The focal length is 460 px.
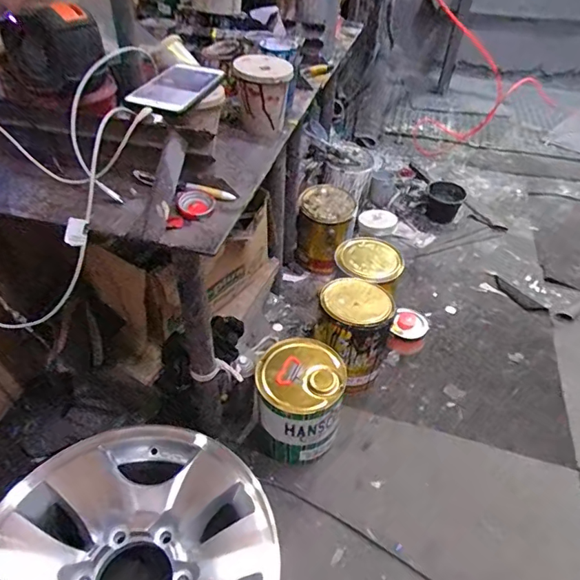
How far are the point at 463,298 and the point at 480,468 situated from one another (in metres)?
0.564

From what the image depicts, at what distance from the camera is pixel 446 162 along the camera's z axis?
2.065 m

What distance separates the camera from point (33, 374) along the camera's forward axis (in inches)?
36.37

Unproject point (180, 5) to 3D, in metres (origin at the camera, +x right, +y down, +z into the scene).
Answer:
(-0.233, -0.602, 0.982)

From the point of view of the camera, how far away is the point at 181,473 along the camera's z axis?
73.8 centimetres

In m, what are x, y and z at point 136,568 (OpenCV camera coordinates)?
(-0.264, 0.479, 0.797)

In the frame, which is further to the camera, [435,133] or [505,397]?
[435,133]

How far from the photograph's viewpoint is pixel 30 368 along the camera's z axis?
91.4 centimetres

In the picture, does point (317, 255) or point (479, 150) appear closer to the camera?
point (317, 255)

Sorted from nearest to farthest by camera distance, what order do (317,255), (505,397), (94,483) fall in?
(94,483) → (505,397) → (317,255)

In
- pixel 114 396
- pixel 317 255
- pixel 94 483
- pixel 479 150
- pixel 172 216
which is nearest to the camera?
pixel 172 216

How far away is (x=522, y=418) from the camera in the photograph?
3.408ft

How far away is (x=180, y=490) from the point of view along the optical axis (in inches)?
28.34

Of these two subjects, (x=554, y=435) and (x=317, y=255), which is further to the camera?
(x=317, y=255)

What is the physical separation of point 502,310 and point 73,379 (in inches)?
44.27

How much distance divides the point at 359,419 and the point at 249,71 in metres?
0.723

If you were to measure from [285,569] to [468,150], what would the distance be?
198.7 cm

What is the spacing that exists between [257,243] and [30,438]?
0.628 m

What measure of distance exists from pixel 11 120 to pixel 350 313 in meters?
0.683

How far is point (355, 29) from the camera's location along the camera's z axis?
140.7cm

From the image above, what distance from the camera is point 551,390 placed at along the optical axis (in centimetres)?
111.0

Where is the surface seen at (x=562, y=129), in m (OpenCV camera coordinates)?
(1.404, -0.829, 2.387)

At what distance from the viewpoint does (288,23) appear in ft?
3.545
